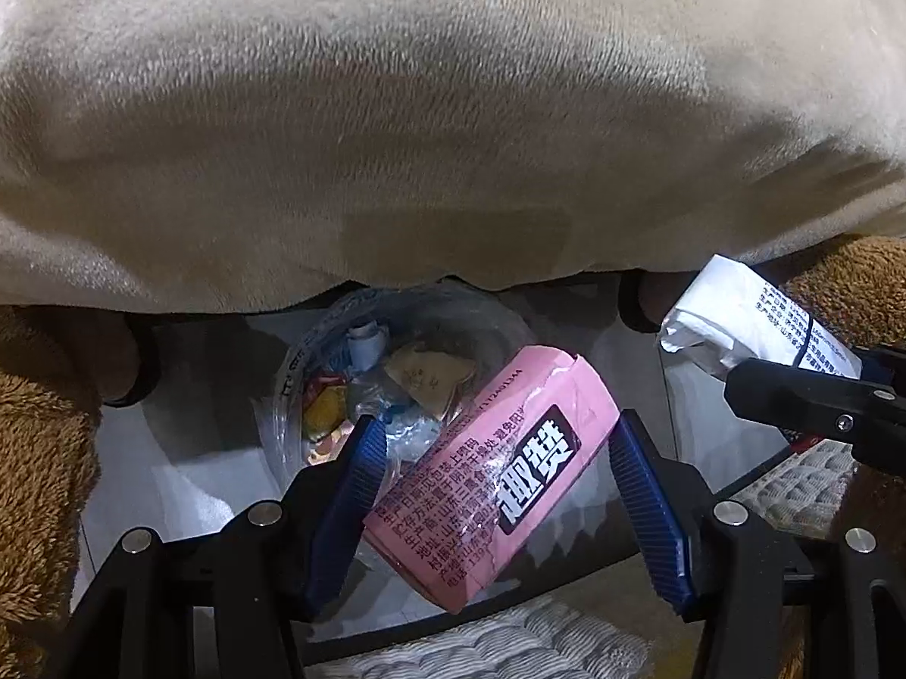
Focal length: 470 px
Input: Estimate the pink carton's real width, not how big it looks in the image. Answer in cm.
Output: 2.8 cm
